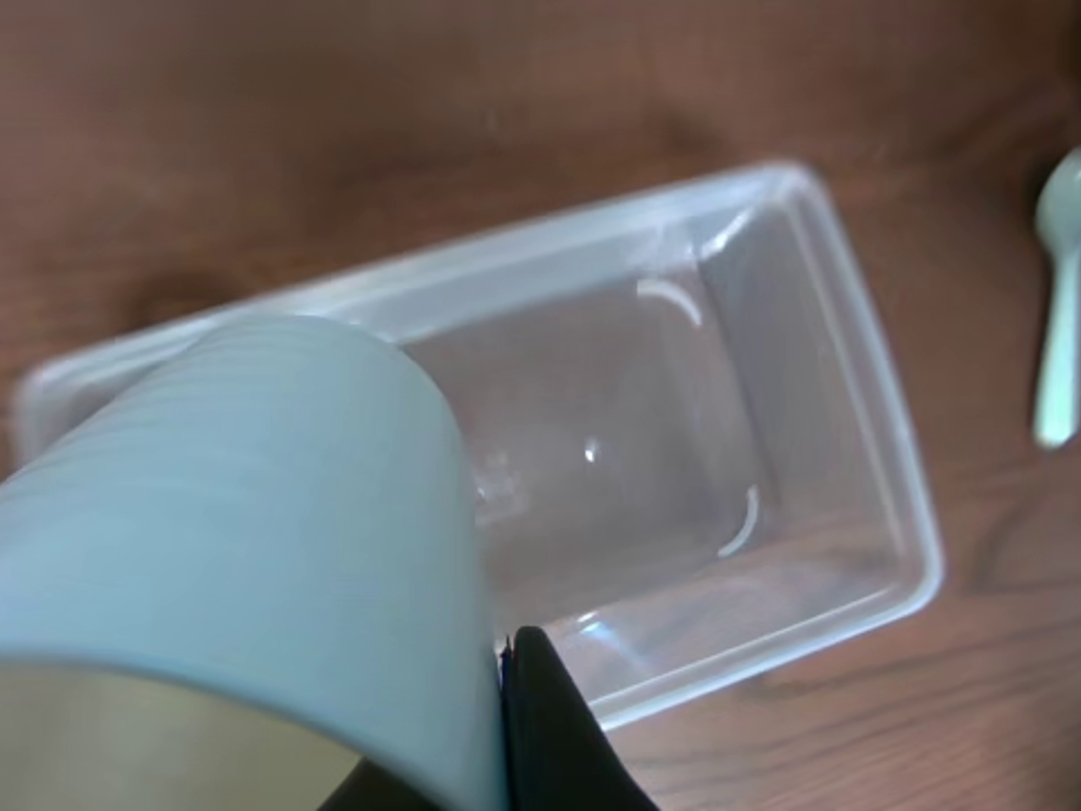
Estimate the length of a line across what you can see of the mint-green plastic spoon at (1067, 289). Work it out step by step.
Physical size ≈ 16.2 cm
Endpoints: (1066, 440), (1069, 154)
Apparent size = √((1069 - 1066)² + (440 - 154)²) = 286 px
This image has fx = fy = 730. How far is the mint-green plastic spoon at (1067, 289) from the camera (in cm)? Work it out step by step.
Depth = focal length × physical size / apparent size = 730 × 16.2 / 286 = 41.3 cm
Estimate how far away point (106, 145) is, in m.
0.351
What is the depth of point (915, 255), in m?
0.400
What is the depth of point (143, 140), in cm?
35.3
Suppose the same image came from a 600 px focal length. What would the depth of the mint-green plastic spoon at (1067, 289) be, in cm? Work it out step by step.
Depth = focal length × physical size / apparent size = 600 × 16.2 / 286 = 34.0 cm
